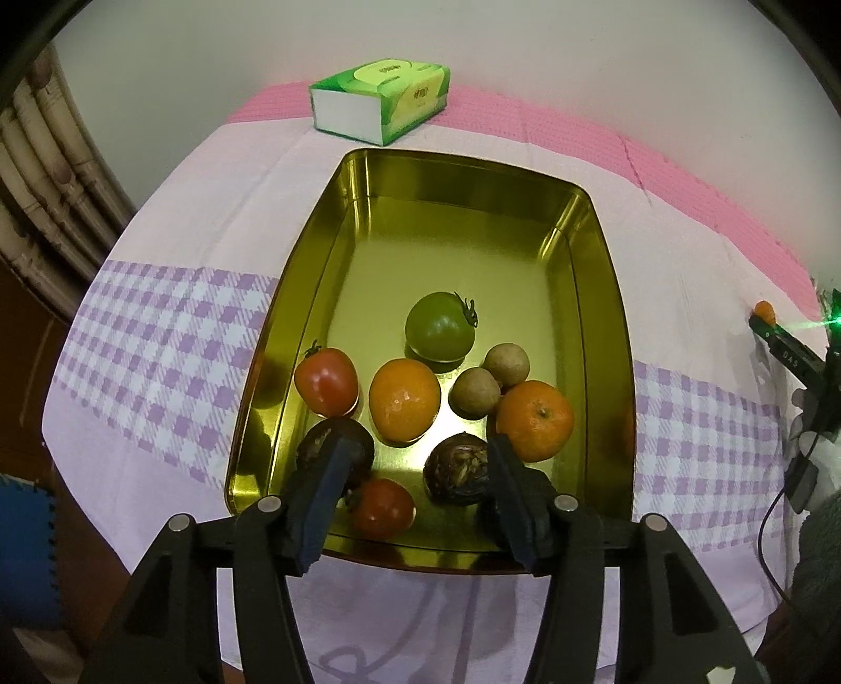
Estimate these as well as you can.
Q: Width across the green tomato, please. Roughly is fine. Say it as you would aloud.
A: Four centimetres
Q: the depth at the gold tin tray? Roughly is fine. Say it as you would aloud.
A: Sixteen centimetres
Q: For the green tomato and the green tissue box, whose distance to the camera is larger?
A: The green tissue box
